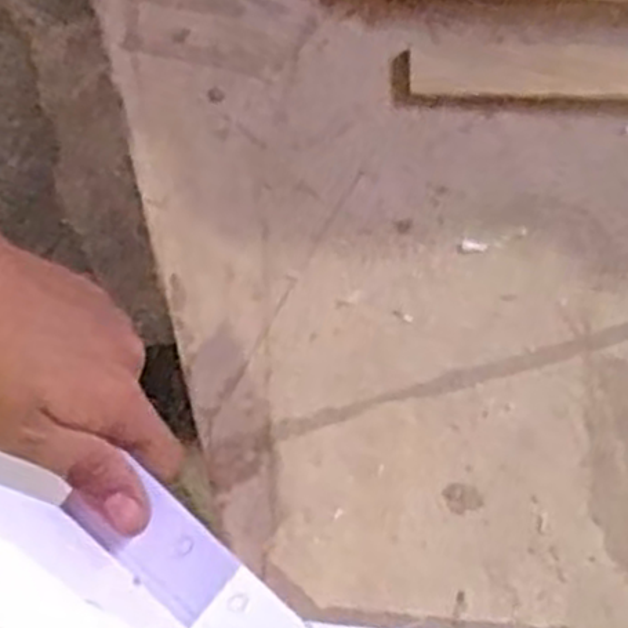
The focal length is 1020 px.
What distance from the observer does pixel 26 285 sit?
40.2cm

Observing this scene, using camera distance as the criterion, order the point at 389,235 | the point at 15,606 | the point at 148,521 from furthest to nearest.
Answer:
the point at 389,235, the point at 148,521, the point at 15,606

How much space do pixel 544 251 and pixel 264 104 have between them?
0.15 metres

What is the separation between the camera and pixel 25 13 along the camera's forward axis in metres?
1.38

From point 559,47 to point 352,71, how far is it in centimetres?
10.0

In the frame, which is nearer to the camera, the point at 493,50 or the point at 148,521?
the point at 148,521

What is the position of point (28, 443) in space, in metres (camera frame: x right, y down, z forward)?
(-0.107, 0.048, 0.389)

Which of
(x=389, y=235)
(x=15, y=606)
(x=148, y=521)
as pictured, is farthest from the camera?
(x=389, y=235)

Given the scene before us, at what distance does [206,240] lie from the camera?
0.47 m

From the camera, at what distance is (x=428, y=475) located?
43.1cm

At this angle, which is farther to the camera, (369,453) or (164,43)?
(164,43)

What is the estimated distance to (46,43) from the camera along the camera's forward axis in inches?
53.72

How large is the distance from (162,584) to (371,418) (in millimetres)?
109

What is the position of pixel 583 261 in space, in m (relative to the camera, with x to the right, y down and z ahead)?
(0.122, -0.024, 0.458)

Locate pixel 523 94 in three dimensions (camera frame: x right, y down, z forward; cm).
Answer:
(10.0, -10.4, 47.7)

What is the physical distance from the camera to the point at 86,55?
136.1 centimetres

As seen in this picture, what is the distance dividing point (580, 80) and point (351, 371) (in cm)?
17.8

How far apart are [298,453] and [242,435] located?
1.00 inches

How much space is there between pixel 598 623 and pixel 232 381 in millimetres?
181

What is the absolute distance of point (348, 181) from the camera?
47.0 centimetres

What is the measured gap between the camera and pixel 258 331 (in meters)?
0.45

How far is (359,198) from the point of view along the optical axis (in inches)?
18.40

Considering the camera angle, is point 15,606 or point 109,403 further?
point 109,403
